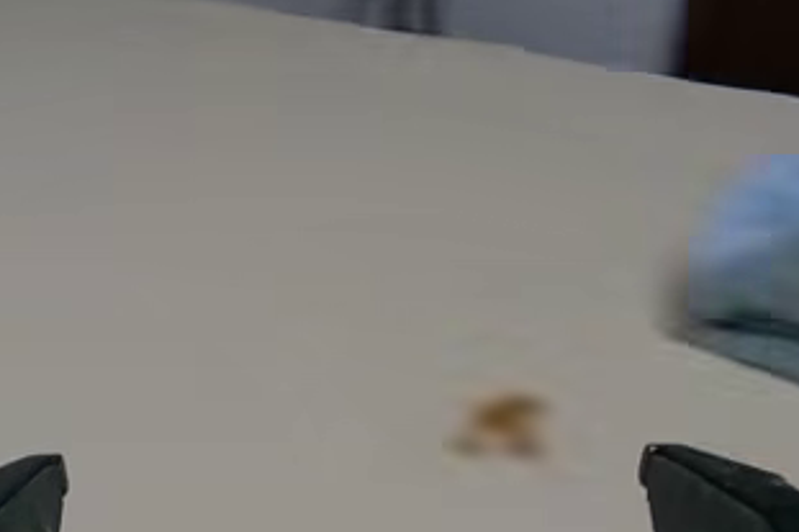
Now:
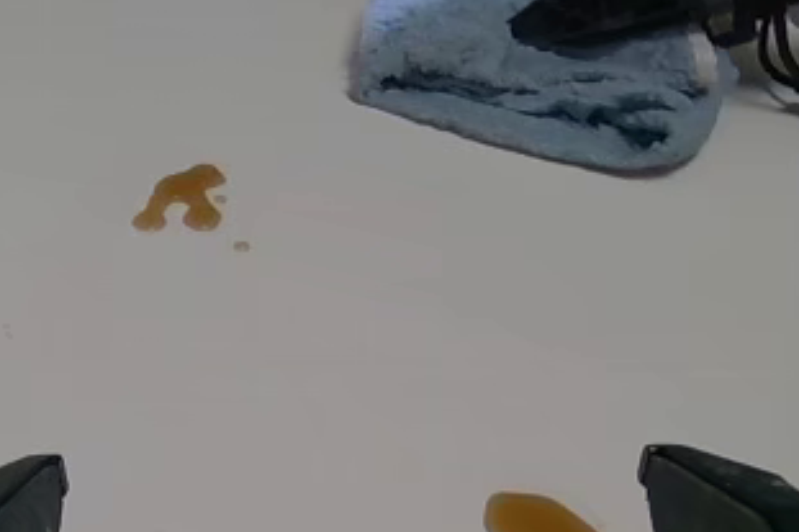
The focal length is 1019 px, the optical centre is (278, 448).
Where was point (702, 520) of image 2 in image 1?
on the gripper
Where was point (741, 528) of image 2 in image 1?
on the gripper
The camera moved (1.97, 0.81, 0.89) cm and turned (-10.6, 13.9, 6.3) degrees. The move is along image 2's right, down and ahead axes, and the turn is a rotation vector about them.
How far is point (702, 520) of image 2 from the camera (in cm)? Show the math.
Same point in image 1: it moves with the camera, so can't triangulate
Depth by eye: about 11.0 cm
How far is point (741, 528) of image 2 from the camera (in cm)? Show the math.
Same point in image 1: it moves with the camera, so can't triangulate
Depth by eye: about 10.2 cm
